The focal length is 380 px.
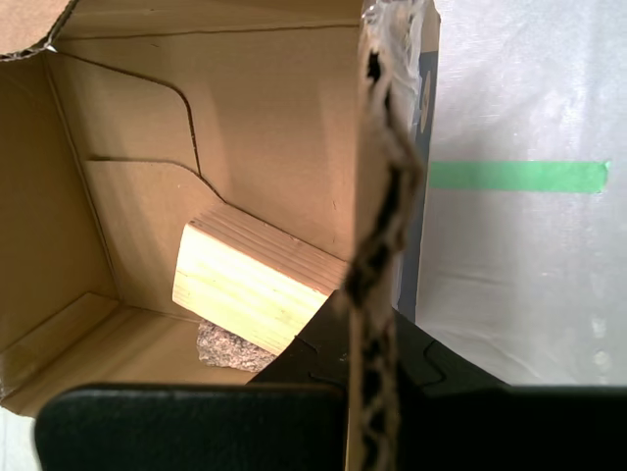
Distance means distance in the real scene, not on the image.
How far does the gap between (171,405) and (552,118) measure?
0.23 meters

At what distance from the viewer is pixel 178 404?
34 millimetres

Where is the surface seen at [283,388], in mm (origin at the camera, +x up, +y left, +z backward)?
(-14, 3, -35)

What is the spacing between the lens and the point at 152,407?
3.4cm

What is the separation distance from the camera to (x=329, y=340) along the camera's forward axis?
0.240 feet

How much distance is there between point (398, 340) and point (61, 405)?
0.06m

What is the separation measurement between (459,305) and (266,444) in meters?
0.23

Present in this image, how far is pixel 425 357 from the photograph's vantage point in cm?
6.6

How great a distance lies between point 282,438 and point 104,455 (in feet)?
0.06

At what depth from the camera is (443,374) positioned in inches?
2.38

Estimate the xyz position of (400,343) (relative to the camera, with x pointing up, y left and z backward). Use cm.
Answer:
(-2.0, -1.5, -7.2)

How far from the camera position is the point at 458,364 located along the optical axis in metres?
0.06

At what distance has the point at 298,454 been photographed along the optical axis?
36 millimetres

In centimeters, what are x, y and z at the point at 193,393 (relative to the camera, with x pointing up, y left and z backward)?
(-1.4, 1.1, -3.4)

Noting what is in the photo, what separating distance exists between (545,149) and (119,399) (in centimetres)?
23.3

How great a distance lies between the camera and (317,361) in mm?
65

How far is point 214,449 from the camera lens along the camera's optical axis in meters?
0.04
